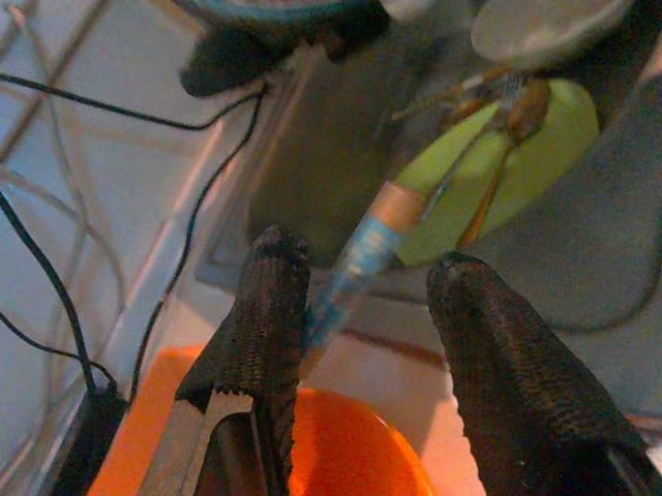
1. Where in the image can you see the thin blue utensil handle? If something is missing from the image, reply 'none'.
(357, 264)
